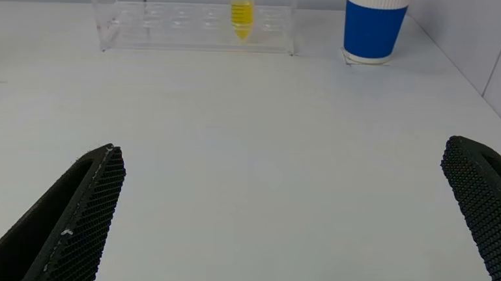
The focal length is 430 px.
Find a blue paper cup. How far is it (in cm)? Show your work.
Pixel: (376, 4)
Edges: (345, 15), (403, 18)
Size in pixels = sqrt((403 - 345)^2 + (18 - 15)^2) = 58 px
True size ≈ 6.3 cm
Distance from the camera = focal length * true size / size in pixels = 430 * 6.3 / 58 = 46.7 cm
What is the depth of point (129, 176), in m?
0.33
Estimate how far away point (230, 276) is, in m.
0.26
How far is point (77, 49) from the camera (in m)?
0.51
